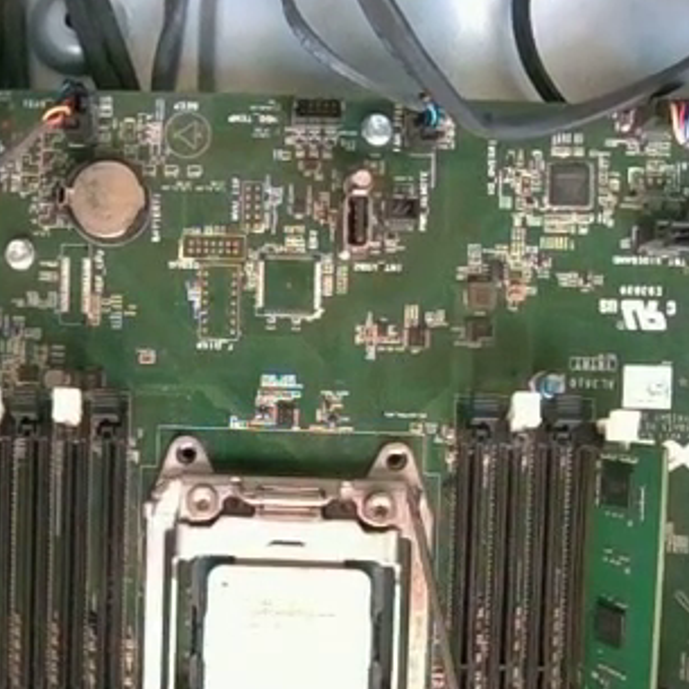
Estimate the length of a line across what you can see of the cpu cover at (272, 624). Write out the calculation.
True span ≈ 8.0 cm
Edges: (143, 624), (441, 624)
Span in pixels = 441 - 143 = 298 px
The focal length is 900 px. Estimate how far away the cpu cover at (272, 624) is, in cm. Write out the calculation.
Distance = focal length × true span / span in pixels = 900 × 8.0 / 298 = 24.2 cm
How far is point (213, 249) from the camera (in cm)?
23.9
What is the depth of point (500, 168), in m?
0.24
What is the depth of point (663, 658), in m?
0.24
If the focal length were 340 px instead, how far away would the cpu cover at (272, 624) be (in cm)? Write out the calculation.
Distance = focal length × true span / span in pixels = 340 × 8.0 / 298 = 9.1 cm
